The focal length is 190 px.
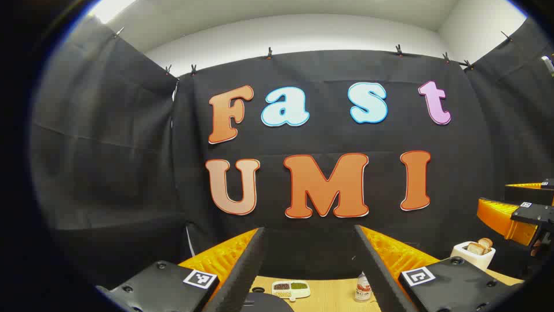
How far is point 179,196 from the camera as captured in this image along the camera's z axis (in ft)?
3.284

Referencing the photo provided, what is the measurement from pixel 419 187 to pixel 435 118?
0.374m

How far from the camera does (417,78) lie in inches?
25.84

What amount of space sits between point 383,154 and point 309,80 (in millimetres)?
548

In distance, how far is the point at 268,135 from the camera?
2.910ft

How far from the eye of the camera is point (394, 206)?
62.3cm

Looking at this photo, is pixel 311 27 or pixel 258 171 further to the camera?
pixel 311 27

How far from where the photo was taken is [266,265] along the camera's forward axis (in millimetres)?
797

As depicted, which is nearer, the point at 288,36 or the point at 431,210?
the point at 431,210

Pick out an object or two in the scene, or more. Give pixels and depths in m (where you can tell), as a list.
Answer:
- small bottle (363, 287): 0.403 m
- table (330, 311)

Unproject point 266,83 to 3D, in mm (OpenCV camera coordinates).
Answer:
(-68, -446, 934)

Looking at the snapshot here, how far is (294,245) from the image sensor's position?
76.5 centimetres

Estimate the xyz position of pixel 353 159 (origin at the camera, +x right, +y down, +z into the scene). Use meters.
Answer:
(0.316, 0.019, 0.723)

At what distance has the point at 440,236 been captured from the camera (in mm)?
470

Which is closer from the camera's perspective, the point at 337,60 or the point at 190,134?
the point at 337,60

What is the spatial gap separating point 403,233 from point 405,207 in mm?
130

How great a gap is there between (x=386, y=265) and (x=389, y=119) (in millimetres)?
793

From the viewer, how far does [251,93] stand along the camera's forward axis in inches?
37.16
